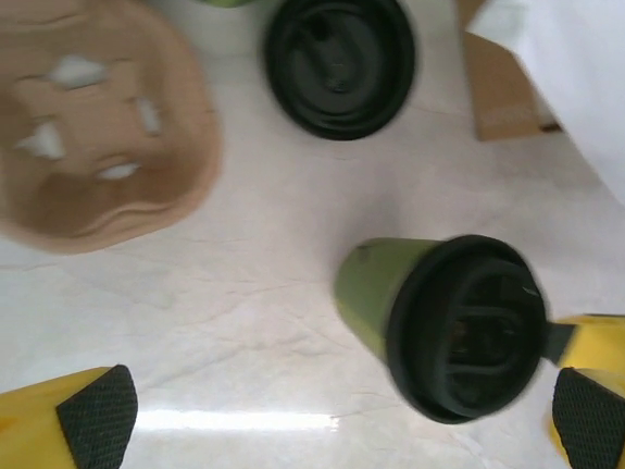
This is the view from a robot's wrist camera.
How far ahead of your fingertips is the brown pulp cup carrier seen at <110, 131>, counting only the way the gripper faces in centimeters? around 15.5 cm
Approach-axis distance from fingertips to the black lid seen at <339, 53>, please. [centimeters] around 20.3 cm
The brown pulp cup carrier seen at <110, 131> sideways from the fingers: how far in centimeters? left: 12.2 cm
To aim at the black lid seen at <339, 53>, where should the TCP go, across and up or down in centimeters? left: 0.1 cm and up: 5.5 cm
